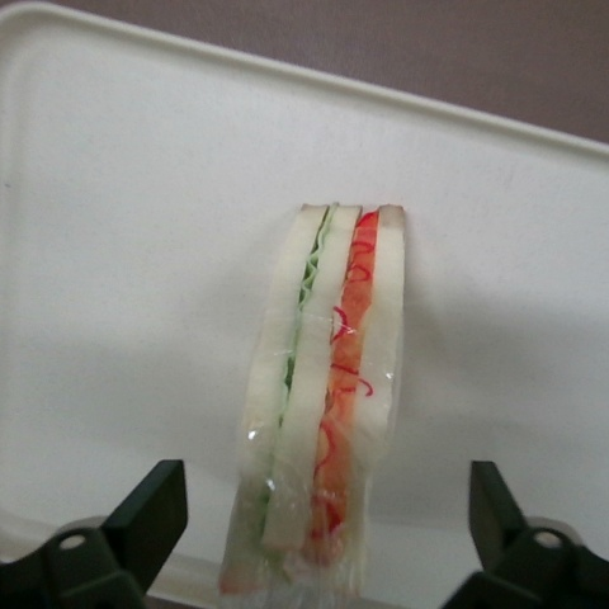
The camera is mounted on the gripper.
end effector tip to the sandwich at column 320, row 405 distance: 24 mm
